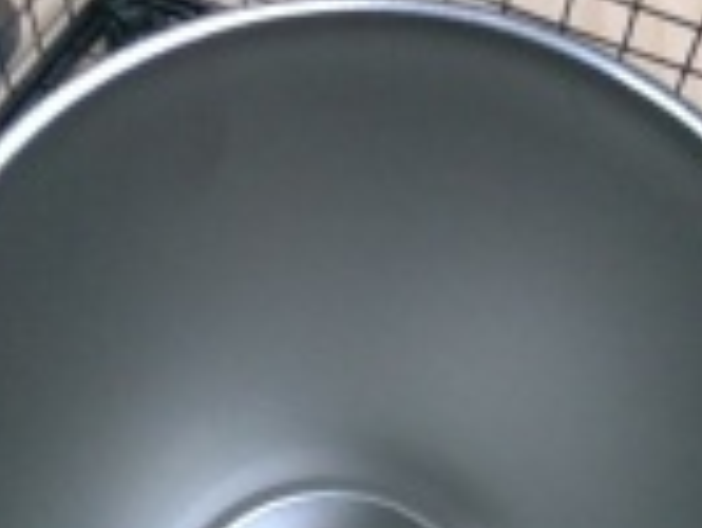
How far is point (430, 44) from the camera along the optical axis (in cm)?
12.4

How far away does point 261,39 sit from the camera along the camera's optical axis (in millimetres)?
123

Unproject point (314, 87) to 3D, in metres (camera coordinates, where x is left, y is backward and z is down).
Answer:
(0.004, -0.131, -0.020)

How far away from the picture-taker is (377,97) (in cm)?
13.2

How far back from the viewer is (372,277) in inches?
6.12

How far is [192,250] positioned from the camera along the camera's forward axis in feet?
0.474

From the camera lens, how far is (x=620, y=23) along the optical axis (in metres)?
0.289

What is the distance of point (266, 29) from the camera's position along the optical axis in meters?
0.122

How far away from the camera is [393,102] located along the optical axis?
0.433ft

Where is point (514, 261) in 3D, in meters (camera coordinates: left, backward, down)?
(-0.020, -0.145, -0.001)

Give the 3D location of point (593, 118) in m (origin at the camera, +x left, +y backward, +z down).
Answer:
(-0.026, -0.123, -0.016)

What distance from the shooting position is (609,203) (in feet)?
0.423
